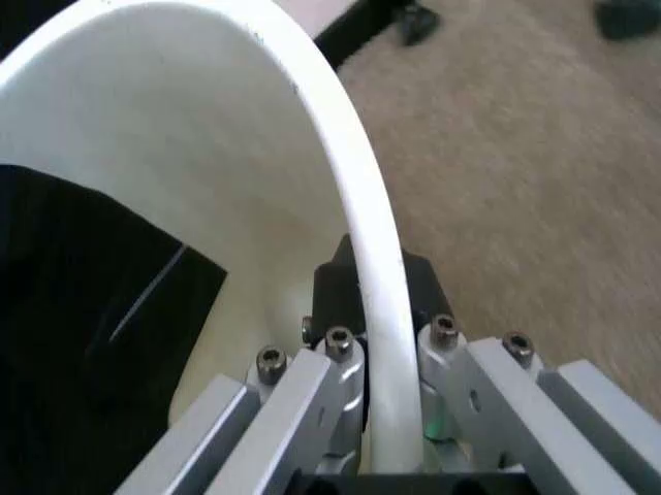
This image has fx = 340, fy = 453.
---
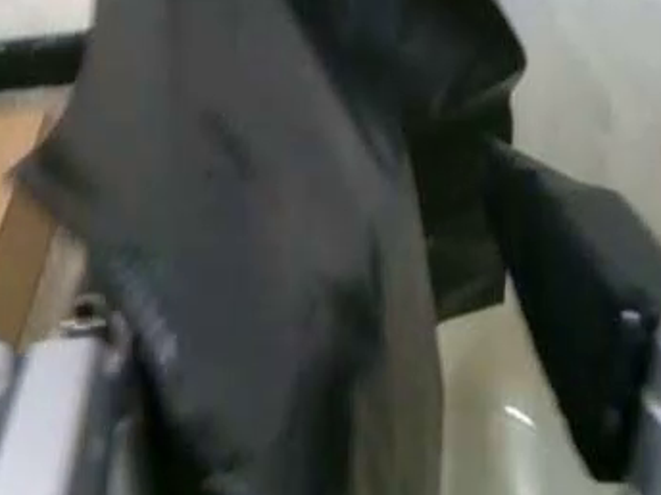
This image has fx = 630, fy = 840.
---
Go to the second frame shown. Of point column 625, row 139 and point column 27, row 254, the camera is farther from point column 27, row 254.
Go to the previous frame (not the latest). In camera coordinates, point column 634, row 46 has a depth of thirty-four centimetres.
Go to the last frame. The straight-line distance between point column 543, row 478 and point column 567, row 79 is twenty-one centimetres.
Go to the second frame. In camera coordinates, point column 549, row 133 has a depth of twenty-nine centimetres.
